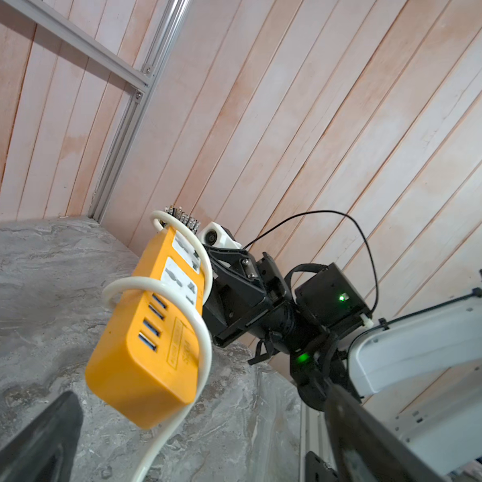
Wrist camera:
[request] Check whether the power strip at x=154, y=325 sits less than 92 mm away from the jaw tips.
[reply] yep
